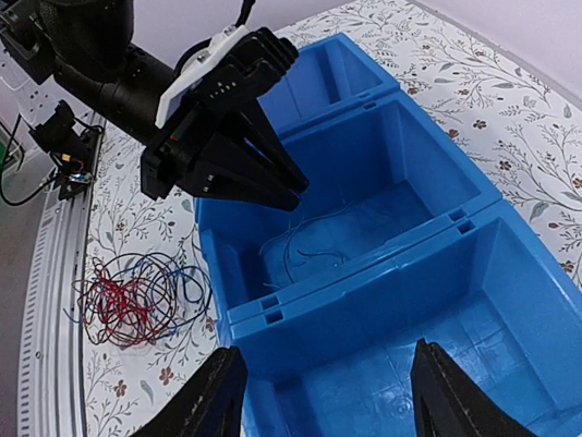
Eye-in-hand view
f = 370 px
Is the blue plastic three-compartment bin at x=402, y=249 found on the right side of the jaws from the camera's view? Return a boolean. True
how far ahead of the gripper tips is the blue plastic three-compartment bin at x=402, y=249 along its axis Approx. 12.3 centimeters.
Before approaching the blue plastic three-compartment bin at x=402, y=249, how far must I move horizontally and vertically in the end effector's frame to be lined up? 5.1 centimeters right, 5.3 centimeters down.
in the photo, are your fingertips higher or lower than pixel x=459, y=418 Higher.
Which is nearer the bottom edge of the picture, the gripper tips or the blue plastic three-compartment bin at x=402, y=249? The gripper tips.
